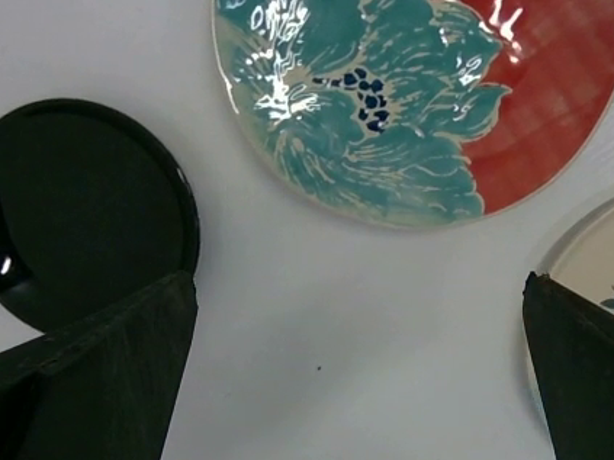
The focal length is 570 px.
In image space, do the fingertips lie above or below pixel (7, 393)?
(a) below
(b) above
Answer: b
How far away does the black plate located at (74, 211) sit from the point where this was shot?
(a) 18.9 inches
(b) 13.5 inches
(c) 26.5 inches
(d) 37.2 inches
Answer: b
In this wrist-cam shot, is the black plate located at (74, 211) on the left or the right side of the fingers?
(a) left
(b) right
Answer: a
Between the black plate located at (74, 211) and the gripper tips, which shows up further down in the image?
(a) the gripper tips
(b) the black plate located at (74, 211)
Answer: a
